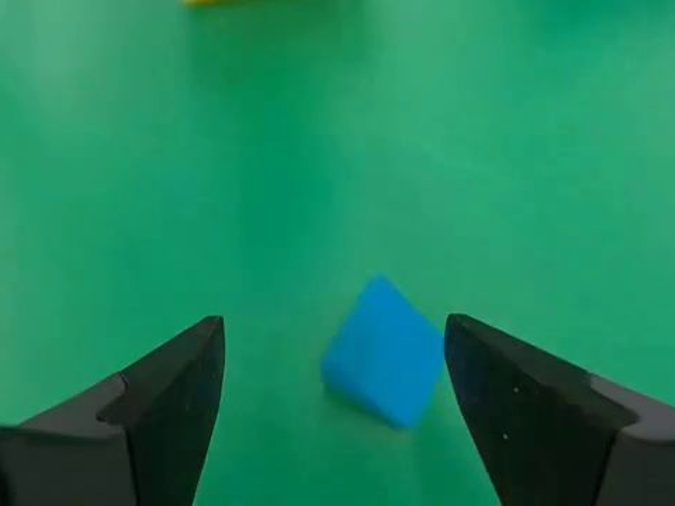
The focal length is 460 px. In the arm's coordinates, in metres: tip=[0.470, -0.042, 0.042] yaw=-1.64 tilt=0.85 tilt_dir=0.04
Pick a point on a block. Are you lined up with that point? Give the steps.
Block: pixel (401, 377)
Going straight down, the gripper lands at: (339, 377)
Error right in the picture ≈ 0.019 m
Error up in the picture ≈ -0.002 m
Picture right, in the arm's axes = (cos(yaw), sin(yaw)) = (cos(-1.64), sin(-1.64)) = (-0.069, -0.998)
Picture up, in the arm's axes = (-sin(yaw), cos(yaw)) = (0.998, -0.069)
Move = error right · picture right + error up · picture up = 0.019 · (-0.069, -0.998) + (-0.002) · (0.998, -0.069) = (-0.003, -0.019) m
Goal = tip + move = (0.470, -0.042) + (-0.003, -0.019) = (0.467, -0.061) m
Length of the move = √((-0.003)² + (-0.019)²) = 0.019 m
Lined up (within 0.02 m)? 0.019 < 0.02, so yes
